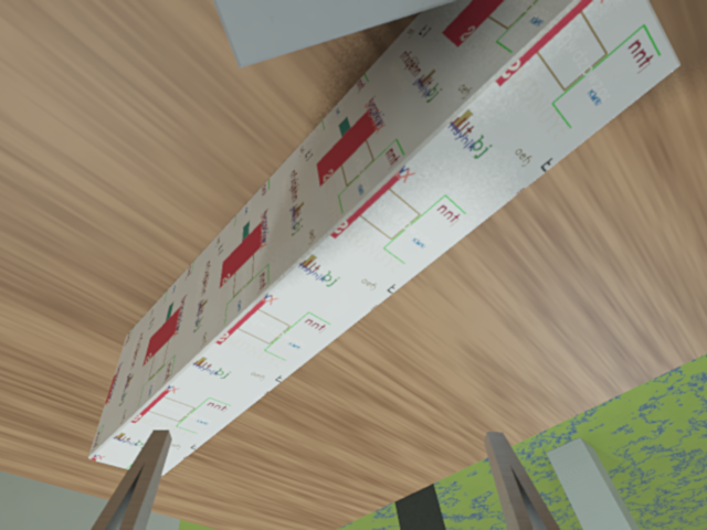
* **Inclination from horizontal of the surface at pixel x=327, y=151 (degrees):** 90°
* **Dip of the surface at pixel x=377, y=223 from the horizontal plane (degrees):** 0°
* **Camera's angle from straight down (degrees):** 41°
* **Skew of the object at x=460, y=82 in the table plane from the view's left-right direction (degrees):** 45°
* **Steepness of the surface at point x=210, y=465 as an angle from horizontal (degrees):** 0°
